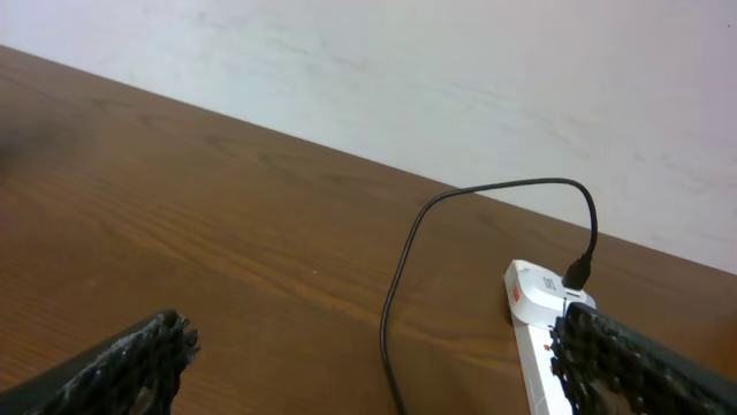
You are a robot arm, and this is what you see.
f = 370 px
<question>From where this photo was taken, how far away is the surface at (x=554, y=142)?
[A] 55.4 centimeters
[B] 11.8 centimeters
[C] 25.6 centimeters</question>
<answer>[A] 55.4 centimeters</answer>
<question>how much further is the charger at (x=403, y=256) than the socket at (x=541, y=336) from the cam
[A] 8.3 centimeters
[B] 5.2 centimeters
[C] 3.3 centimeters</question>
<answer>[A] 8.3 centimeters</answer>
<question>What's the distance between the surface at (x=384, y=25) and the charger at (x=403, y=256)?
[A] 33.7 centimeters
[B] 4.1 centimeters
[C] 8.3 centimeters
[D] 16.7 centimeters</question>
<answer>[A] 33.7 centimeters</answer>
